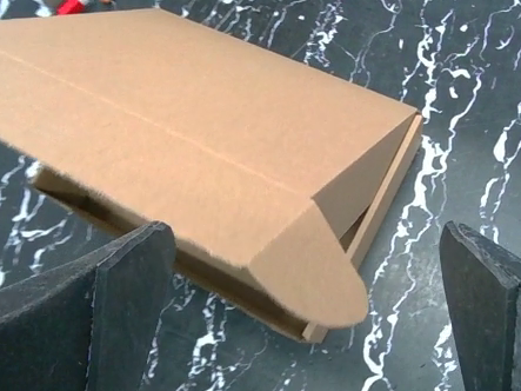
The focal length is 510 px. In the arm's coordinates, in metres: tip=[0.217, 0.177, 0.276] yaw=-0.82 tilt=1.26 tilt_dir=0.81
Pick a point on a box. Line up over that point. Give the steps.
Box: at (185, 131)
Where the gripper would land: (339, 277)
Gap right in the picture ≈ -0.077 m
Gap up in the picture ≈ 0.074 m
Picture right, in the arm's axes = (cos(yaw), sin(yaw)) = (cos(-0.82), sin(-0.82)) = (0.682, -0.731)
Picture up, in the arm's axes = (-sin(yaw), cos(yaw)) = (0.731, 0.682)
Move = gap right × picture right + gap up × picture up = -0.077 × (0.682, -0.731) + 0.074 × (0.731, 0.682) = (0.002, 0.107) m
Target = tip + move = (0.217, 0.177) + (0.002, 0.107) = (0.219, 0.284) m
Distance to move = √(0.002² + 0.107²) = 0.107 m
Lined up before the move (within 0.02 m)? 0.107 ≥ 0.02, so no
